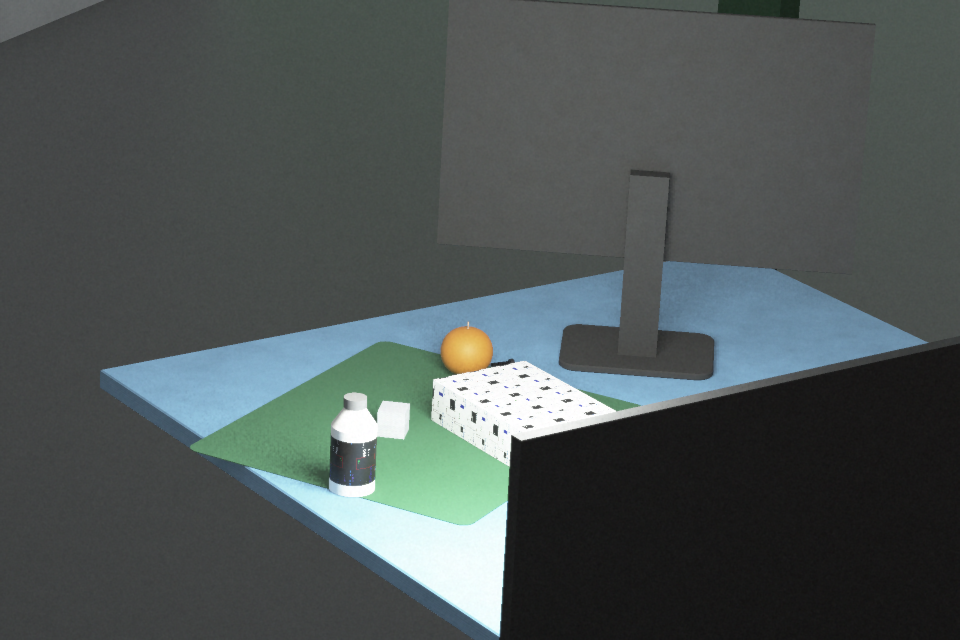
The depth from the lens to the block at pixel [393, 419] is 458 cm.
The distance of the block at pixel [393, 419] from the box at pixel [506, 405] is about 15 cm.
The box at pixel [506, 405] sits 456 cm from the camera.
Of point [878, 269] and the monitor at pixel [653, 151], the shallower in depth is the monitor at pixel [653, 151].
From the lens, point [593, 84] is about 479 cm away.
